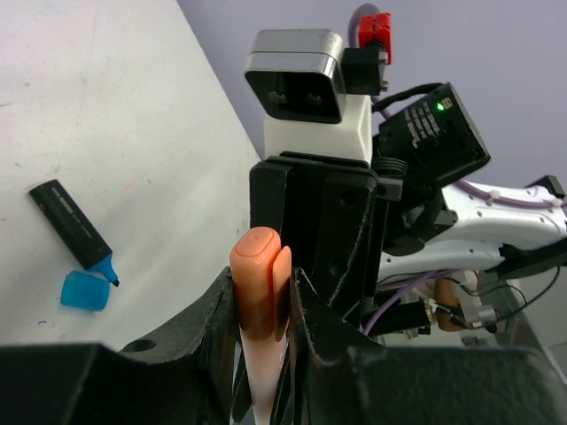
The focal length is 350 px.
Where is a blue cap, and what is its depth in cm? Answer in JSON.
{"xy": [85, 291], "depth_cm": 26.4}
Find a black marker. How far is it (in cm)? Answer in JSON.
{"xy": [80, 235], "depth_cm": 27.0}
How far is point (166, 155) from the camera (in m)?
0.419
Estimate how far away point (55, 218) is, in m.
0.261
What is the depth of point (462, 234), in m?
0.346
